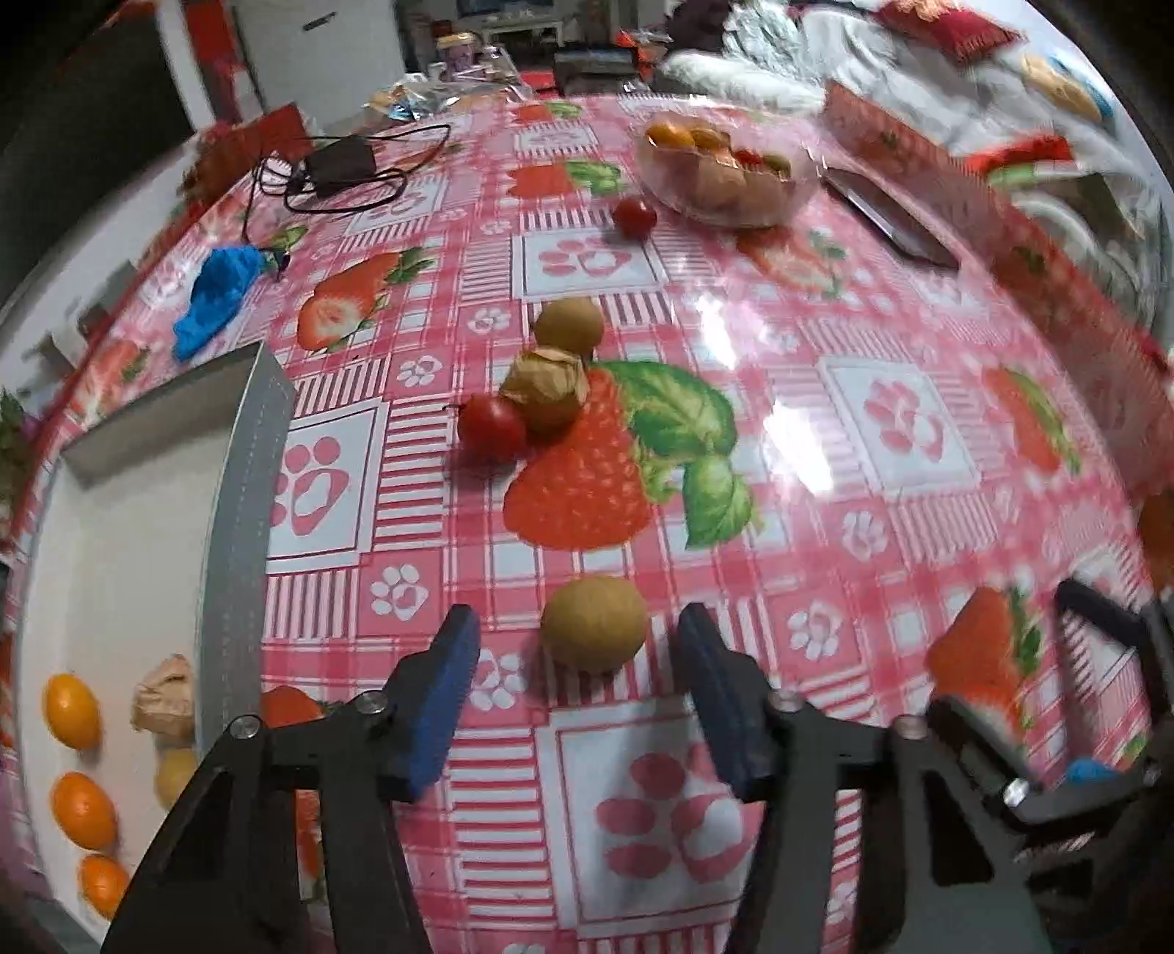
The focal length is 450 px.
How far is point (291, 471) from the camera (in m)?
0.16
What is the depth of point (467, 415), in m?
0.14
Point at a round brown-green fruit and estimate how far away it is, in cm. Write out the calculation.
Location: (596, 617)
Endpoints: (541, 624), (647, 624)
Apparent size = 647 - 541 = 106 px
Actual size ≈ 2.7 cm
Depth = focal length · actual size / apparent size = 450 · 2.7 / 106 = 11.5 cm
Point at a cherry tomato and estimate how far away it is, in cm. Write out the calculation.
Location: (491, 425)
Endpoints: (457, 428), (525, 428)
Apparent size = 525 - 457 = 68 px
Actual size ≈ 2.2 cm
Depth = focal length · actual size / apparent size = 450 · 2.2 / 68 = 14.6 cm
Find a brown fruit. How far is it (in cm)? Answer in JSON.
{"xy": [569, 323], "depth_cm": 15.8}
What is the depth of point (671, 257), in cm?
20.9
